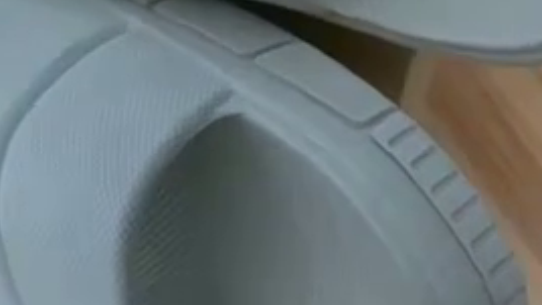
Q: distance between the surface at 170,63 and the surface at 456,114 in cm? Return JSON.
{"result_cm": 21.4}
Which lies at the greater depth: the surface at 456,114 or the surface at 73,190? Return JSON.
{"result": "surface at 456,114"}
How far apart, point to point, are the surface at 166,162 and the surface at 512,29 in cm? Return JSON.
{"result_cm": 5.2}
